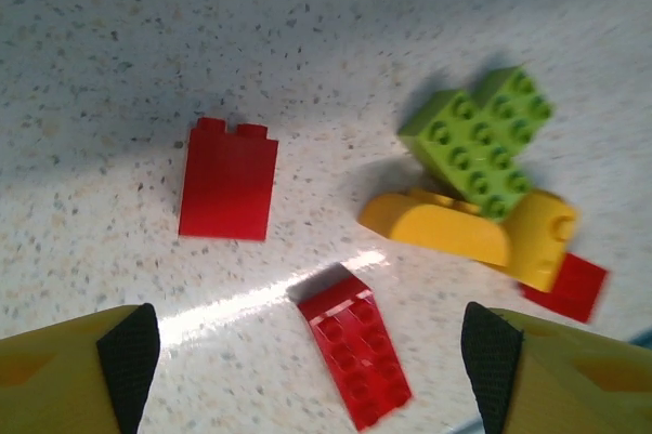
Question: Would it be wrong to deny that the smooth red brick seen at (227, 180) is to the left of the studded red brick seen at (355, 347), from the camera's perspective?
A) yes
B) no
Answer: A

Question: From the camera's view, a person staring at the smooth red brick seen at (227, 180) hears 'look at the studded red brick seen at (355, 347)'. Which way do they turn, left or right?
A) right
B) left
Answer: A

